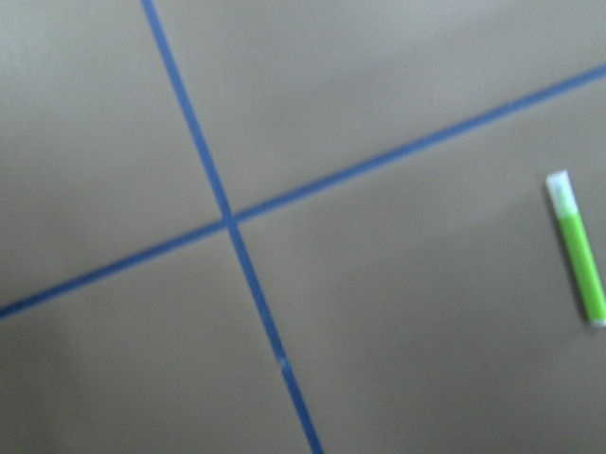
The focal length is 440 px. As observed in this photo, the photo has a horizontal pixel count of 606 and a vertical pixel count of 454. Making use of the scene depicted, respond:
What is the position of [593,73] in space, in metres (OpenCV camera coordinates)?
(0.253, -0.137, 0.383)

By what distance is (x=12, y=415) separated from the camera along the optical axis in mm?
402

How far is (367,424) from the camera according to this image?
1.275 feet

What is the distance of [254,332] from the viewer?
39.4 cm

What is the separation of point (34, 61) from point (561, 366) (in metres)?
0.55

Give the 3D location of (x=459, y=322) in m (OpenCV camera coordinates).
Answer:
(0.137, 0.081, 0.386)

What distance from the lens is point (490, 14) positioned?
0.39 metres

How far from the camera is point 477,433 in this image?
0.39 metres

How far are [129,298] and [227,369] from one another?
0.360 feet

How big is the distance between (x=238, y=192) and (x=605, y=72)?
1.113 ft

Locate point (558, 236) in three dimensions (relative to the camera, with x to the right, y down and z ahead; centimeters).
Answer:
(22.2, 0.6, 38.4)

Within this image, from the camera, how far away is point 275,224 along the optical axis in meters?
0.39

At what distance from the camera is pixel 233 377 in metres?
0.39

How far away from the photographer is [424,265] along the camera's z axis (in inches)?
15.28

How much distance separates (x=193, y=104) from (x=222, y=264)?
0.481ft

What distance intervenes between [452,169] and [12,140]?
40.0 cm

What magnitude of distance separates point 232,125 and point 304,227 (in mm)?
112

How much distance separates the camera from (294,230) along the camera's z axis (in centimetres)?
39.3
